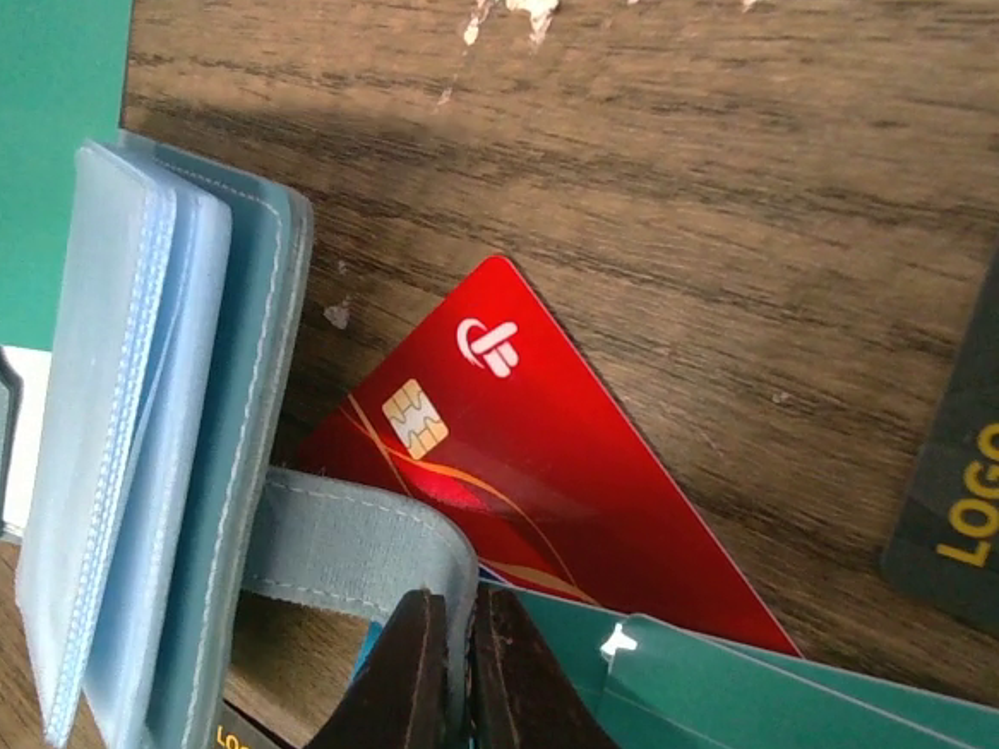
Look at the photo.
A curtain is raised over the photo from its bottom edge. Which of the red chip card located at (487,422) or the grey VIP card located at (939,559) gets covered first? The grey VIP card.
Cropping away the half of the image without the grey VIP card located at (939,559), which half would be kept, left or right? Right.
To keep clear of the grey VIP card located at (939,559), should the operator jog the gripper to the left or right, as seen in the camera image? Left.
When shrinking the frame from the left edge only, which survives the crop longest, the teal-green card located at (29,47) or the red chip card located at (487,422)? The red chip card.
If the arm slides the teal-green card located at (29,47) to the right in the image, does that move it away from or toward the red chip card located at (487,422)? Toward.
